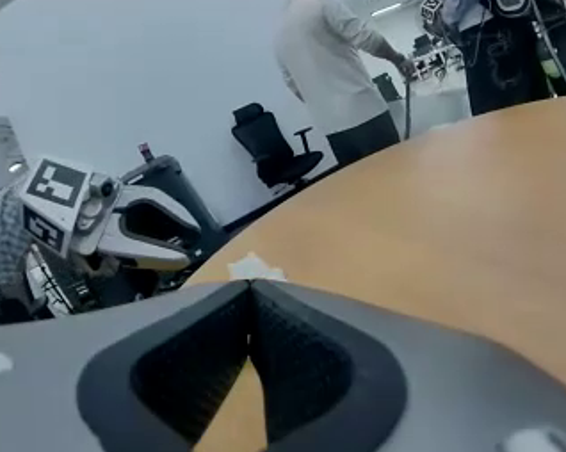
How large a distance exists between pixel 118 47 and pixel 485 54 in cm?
270.8

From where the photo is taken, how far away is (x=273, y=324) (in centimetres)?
9.9

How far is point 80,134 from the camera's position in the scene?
1.938 m

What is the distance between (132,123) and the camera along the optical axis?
203.9 centimetres

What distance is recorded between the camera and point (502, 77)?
2.205 feet

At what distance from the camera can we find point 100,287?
1.767m

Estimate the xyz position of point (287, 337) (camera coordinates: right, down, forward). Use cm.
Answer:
(0.2, 3.7, 9.2)

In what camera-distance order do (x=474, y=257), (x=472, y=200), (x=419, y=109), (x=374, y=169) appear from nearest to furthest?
(x=474, y=257), (x=472, y=200), (x=374, y=169), (x=419, y=109)

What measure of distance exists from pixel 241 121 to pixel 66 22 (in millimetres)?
2051

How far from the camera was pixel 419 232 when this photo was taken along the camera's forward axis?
0.338 metres

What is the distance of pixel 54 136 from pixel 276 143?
2098mm

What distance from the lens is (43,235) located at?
0.220 m

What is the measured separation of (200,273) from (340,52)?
113.9cm

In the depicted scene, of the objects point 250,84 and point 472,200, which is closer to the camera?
point 472,200

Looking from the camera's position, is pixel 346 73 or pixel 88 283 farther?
pixel 88 283

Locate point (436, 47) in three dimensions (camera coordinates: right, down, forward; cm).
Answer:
(311.1, -325.1, 410.4)

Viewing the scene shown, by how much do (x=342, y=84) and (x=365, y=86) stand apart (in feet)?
0.389

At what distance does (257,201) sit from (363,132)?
1.454 metres

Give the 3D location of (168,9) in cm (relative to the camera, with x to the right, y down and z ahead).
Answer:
(-108.0, -198.8, 184.5)

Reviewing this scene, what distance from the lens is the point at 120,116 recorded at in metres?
1.992

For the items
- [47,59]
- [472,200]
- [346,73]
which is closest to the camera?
[472,200]

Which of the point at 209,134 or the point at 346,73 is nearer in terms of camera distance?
the point at 346,73

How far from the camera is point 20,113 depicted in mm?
1720
